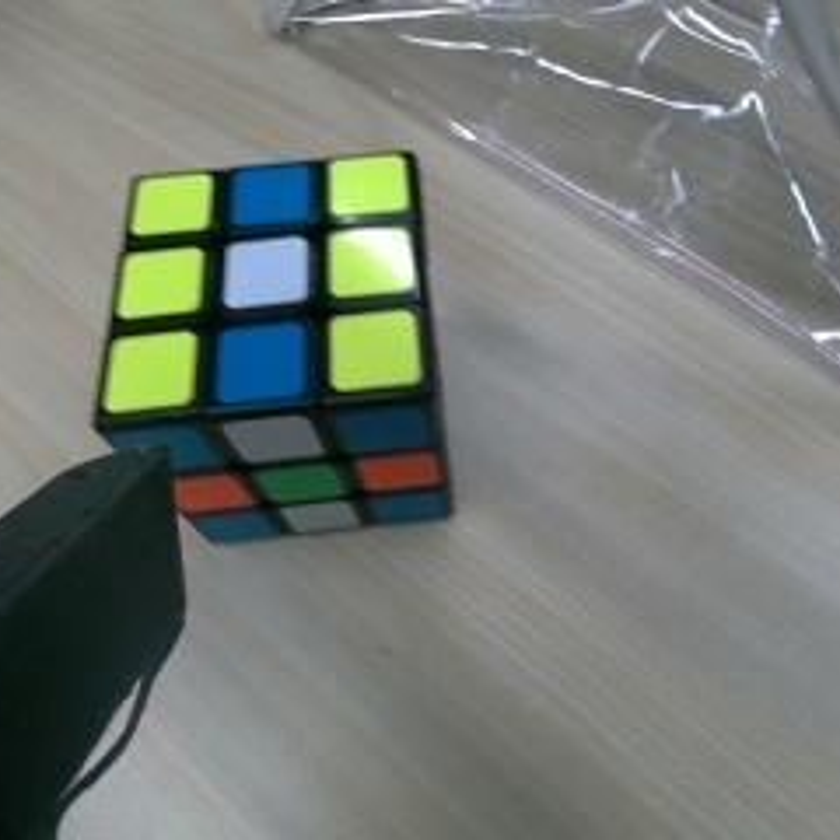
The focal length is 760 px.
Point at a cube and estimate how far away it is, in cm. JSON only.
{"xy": [271, 330], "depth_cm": 12.8}
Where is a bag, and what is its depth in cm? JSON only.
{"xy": [803, 194], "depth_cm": 21.1}
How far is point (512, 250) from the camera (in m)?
0.207
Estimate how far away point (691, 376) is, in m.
0.186
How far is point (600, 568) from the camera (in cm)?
16.4
